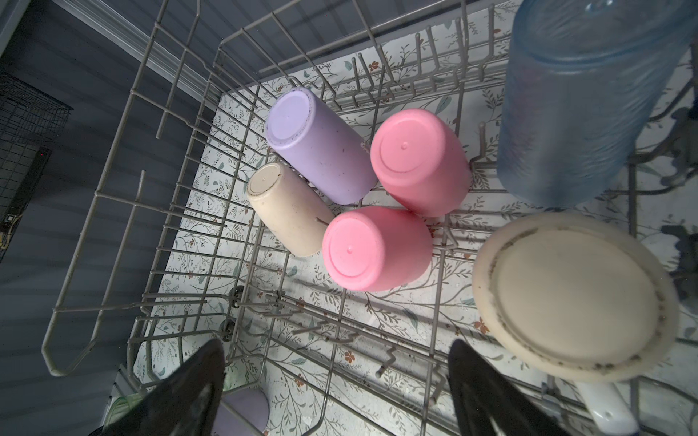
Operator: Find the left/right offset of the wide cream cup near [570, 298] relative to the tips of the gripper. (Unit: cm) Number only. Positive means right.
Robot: 12.1
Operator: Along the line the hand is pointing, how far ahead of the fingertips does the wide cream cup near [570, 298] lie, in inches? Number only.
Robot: 1.2
